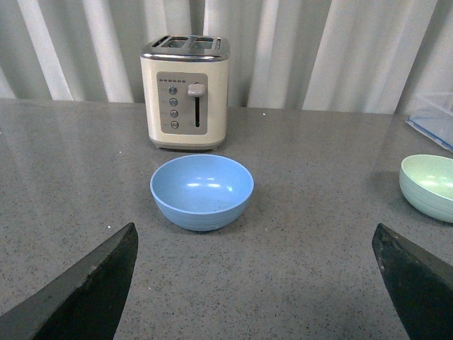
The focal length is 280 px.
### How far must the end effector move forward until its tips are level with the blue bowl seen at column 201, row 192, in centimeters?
roughly 28.1 centimeters

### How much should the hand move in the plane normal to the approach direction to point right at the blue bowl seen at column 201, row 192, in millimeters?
left 46 millimeters, down 169 millimeters

